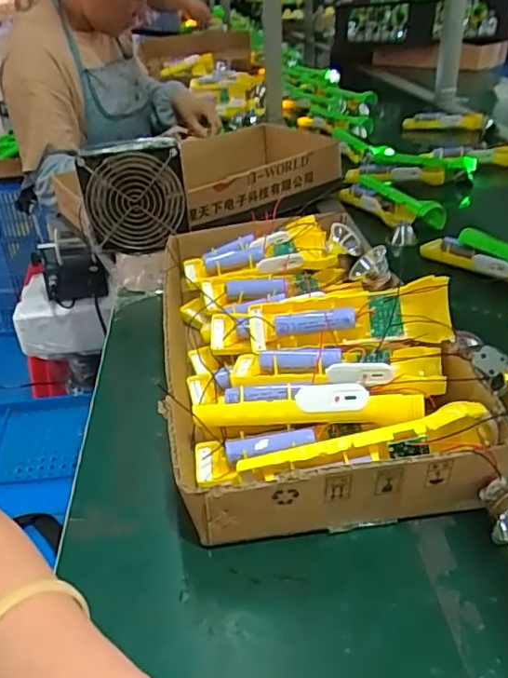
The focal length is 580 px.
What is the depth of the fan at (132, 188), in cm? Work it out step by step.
Endpoints: (135, 139), (135, 254)
Actual span ≈ 13.8 cm
Apparent span = 254 − 139 = 115 px
Distance = focal length × actual span ÷ apparent span = 580 × 13.8 ÷ 115 = 69.6 cm
